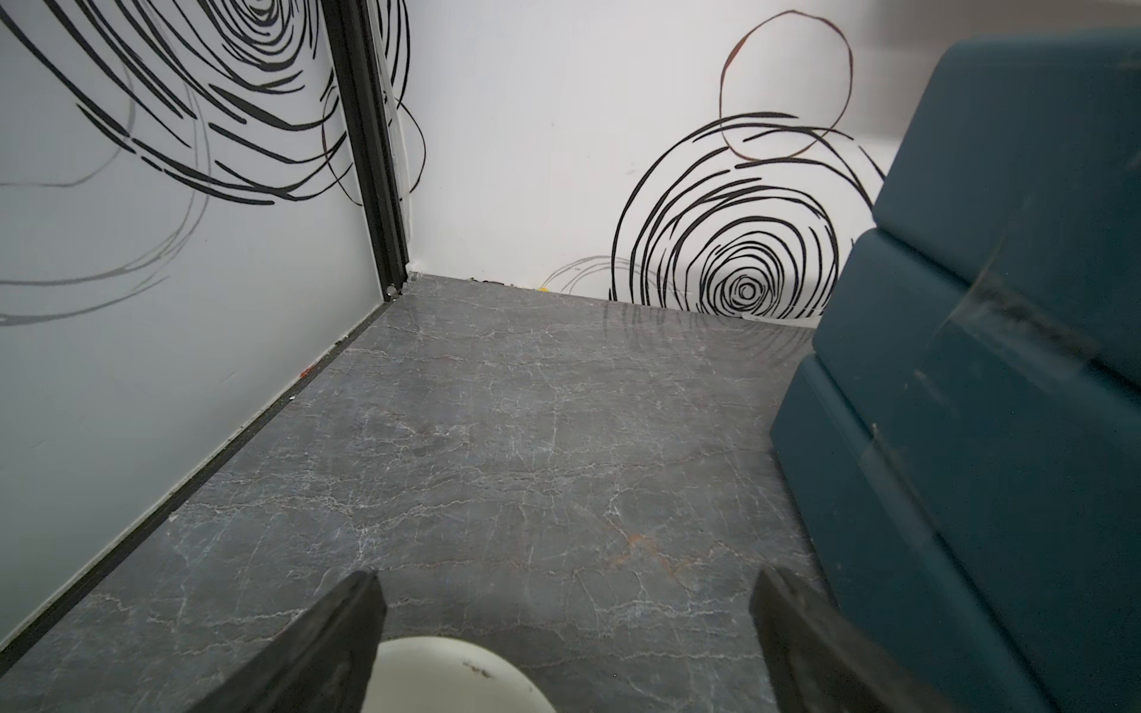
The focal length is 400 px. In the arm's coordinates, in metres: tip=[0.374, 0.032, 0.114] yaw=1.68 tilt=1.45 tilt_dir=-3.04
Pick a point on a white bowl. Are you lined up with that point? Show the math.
White bowl: pixel (457, 675)
Where the gripper would land if lowered straight down: below the picture
Offset right in the picture ≈ -0.032 m
Offset up in the picture ≈ 0.004 m
Picture right, in the arm's axes = (cos(yaw), sin(yaw)) = (cos(1.68), sin(1.68)) = (-0.109, 0.994)
Picture up, in the arm's axes = (-sin(yaw), cos(yaw)) = (-0.994, -0.109)
Move = offset right · picture right + offset up · picture up = -0.032 · (-0.109, 0.994) + 0.004 · (-0.994, -0.109) = (0.000, -0.032) m
New position = tip + move = (0.374, 0.032) + (0.000, -0.032) = (0.374, 0.000) m
Length of the move = √(0.000² + (-0.032)²) = 0.032 m
Lined up (within 0.02 m)? 0.032 ≥ 0.02, so no
